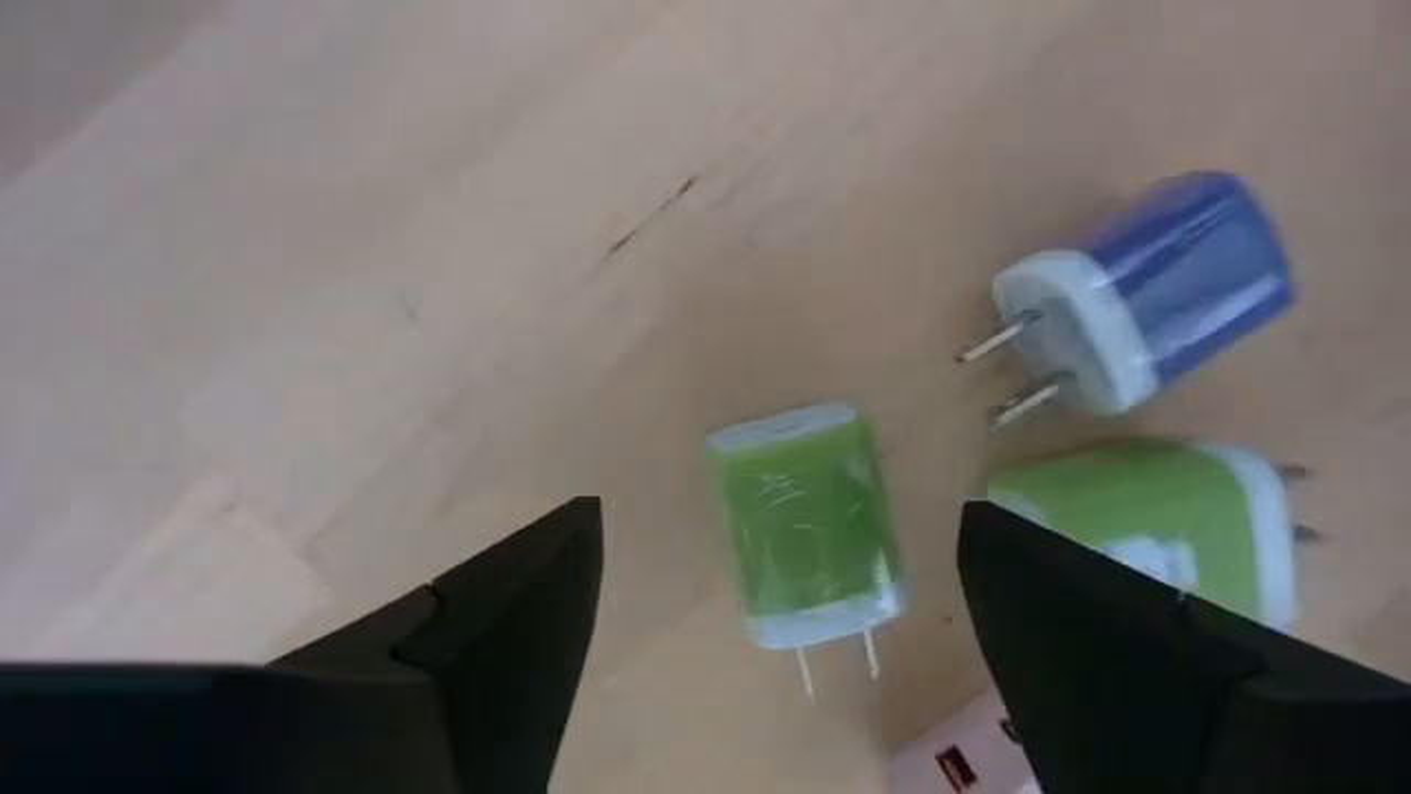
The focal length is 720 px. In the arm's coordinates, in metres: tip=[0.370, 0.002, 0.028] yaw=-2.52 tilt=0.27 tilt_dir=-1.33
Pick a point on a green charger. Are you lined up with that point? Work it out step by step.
Green charger: pixel (803, 526)
Spot straight below the gripper: (757, 499)
Offset right in the picture ≈ 0.008 m
Offset up in the picture ≈ -0.004 m
Picture right, in the arm's axes = (cos(yaw), sin(yaw)) = (cos(-2.52), sin(-2.52)) = (-0.813, -0.582)
Picture up, in the arm's axes = (-sin(yaw), cos(yaw)) = (0.582, -0.813)
Move = offset right × picture right + offset up × picture up = 0.008 × (-0.813, -0.582) + (-0.004) × (0.582, -0.813) = (-0.009, -0.001) m
Target = tip + move = (0.370, 0.002) + (-0.009, -0.001) = (0.361, 0.001) m
Distance to move = √((-0.009)² + (-0.001)²) = 0.009 m
Lined up (within 0.02 m)? 0.009 < 0.02, so yes
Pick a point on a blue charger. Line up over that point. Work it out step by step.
Blue charger: pixel (1147, 287)
Spot straight below the gripper: (757, 499)
Offset right in the picture ≈ 0.058 m
Offset up in the picture ≈ 0.037 m
Picture right, in the arm's axes = (cos(yaw), sin(yaw)) = (cos(-2.52), sin(-2.52)) = (-0.813, -0.582)
Picture up, in the arm's axes = (-sin(yaw), cos(yaw)) = (0.582, -0.813)
Move = offset right × picture right + offset up × picture up = 0.058 × (-0.813, -0.582) + 0.037 × (0.582, -0.813) = (-0.026, -0.064) m
Target = tip + move = (0.370, 0.002) + (-0.026, -0.064) = (0.344, -0.062) m
Distance to move = √((-0.026)² + (-0.064)²) = 0.069 m
Lined up before moving (within 0.02 m)? 0.069 ≥ 0.02, so no
